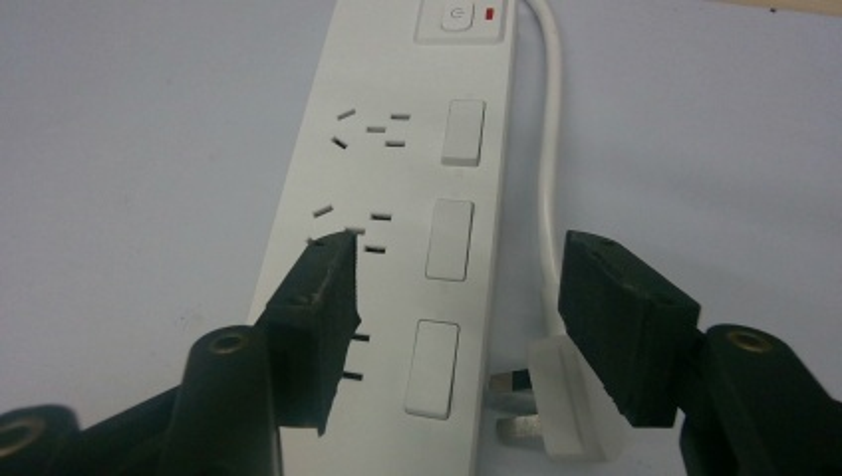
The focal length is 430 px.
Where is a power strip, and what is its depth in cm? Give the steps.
Pixel: (396, 173)
Opposite edges: (272, 226), (496, 246)
Apparent size = sqrt((496 - 272)^2 + (246 - 226)^2) = 225 px
Real size: about 8.5 cm
Depth = focal length * real size / apparent size = 430 * 8.5 / 225 = 16.2 cm
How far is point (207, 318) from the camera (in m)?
0.184
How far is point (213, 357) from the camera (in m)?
0.064
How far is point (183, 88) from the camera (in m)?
0.234
